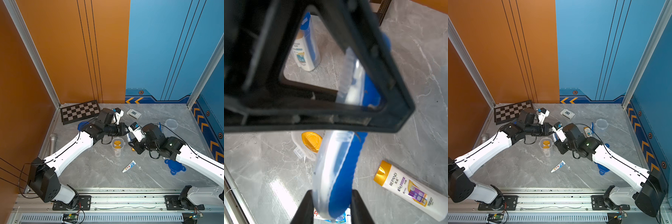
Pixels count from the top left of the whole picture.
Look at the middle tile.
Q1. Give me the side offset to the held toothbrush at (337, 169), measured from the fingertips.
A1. Right: 0.1 inches.

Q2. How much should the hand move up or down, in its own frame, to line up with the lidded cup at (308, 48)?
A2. Up: 3.2 inches.

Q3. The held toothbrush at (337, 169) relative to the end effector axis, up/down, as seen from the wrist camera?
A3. Up: 1.3 inches.

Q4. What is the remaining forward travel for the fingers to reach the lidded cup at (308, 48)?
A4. 12.2 inches.

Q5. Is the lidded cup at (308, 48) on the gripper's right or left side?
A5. Left.

